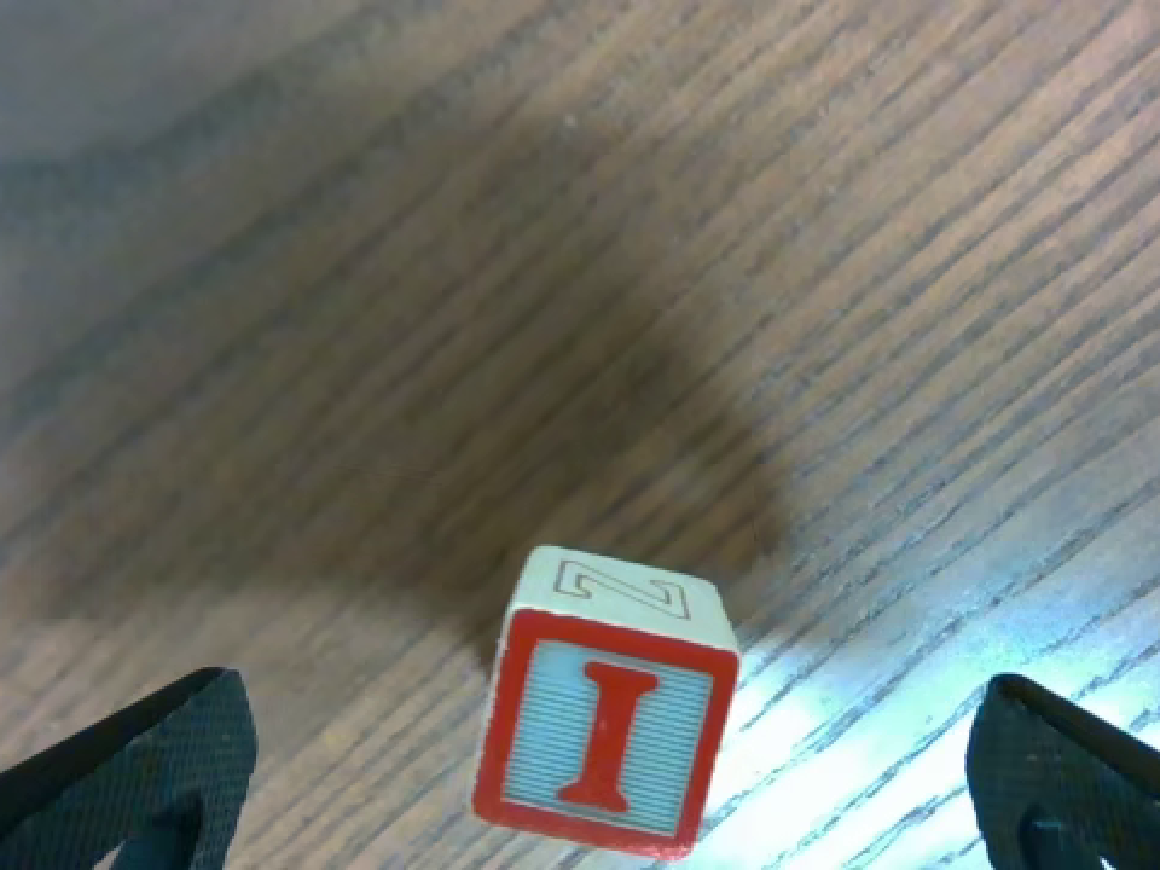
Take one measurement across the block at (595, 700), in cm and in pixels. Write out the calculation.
Physical size: about 2.9 cm
Opposite edges: (493, 677), (722, 729)
Apparent size = sqrt((722 - 493)^2 + (729 - 677)^2) = 235 px
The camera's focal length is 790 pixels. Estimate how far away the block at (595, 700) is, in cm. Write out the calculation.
Distance = focal length * physical size / apparent size = 790 * 2.9 / 235 = 9.7 cm
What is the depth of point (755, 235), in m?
0.122
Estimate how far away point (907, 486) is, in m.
0.125
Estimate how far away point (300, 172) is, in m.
0.122
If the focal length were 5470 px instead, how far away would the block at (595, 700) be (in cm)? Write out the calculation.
Distance = focal length * physical size / apparent size = 5470 * 2.9 / 235 = 67.5 cm
